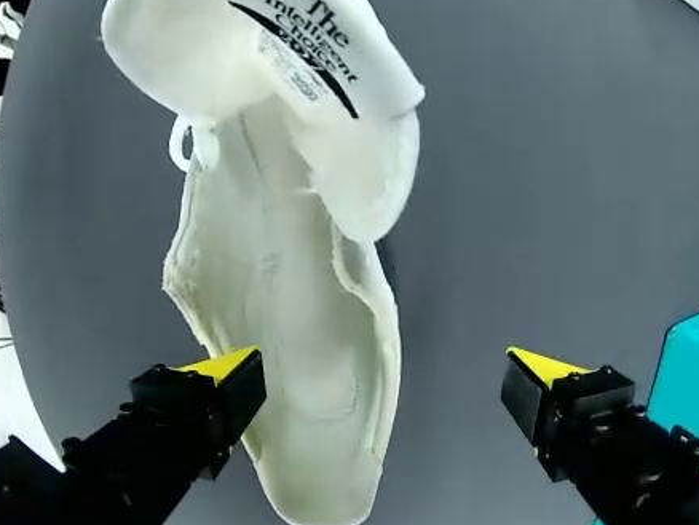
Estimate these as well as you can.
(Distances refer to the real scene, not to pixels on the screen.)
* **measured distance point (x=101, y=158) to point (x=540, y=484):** 0.484 meters
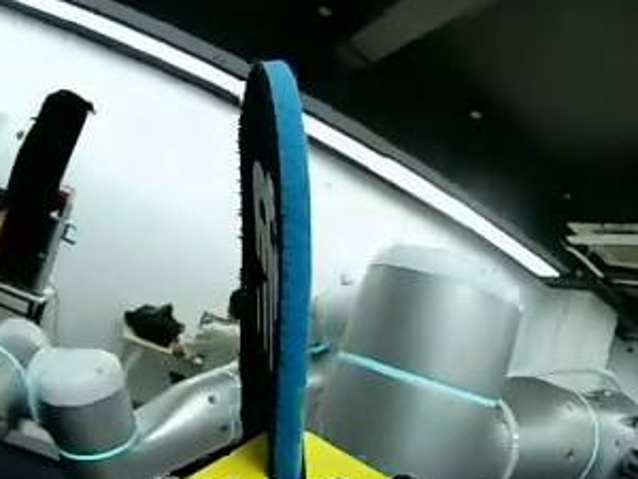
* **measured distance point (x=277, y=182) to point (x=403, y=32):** 2.777 meters
